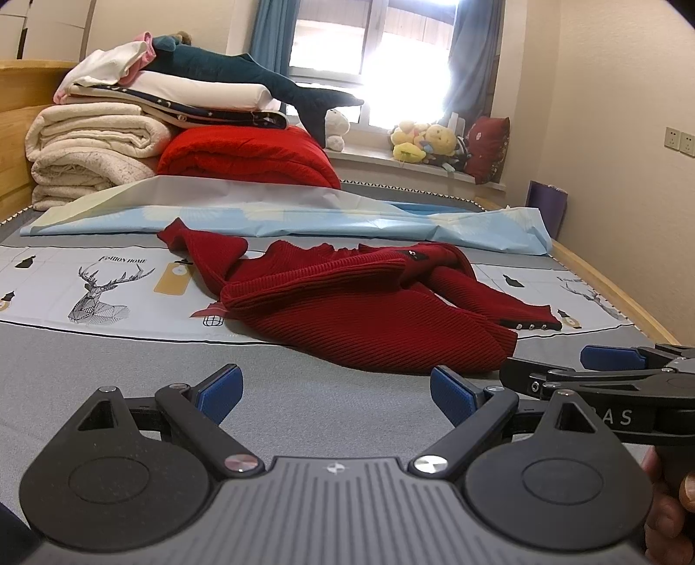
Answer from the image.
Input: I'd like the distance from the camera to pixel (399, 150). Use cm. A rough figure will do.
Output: 145 cm
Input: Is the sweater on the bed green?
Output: No, it's dark red.
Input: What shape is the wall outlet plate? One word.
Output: Rectangular
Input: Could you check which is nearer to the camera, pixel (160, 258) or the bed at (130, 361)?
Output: The bed at (130, 361)
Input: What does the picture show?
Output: A gripper faces a bed with a red knit garment spread on it, with folded bedding piled behind and plush toys on the windowsill.
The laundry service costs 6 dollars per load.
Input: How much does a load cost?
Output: A load costs 6 dollars.
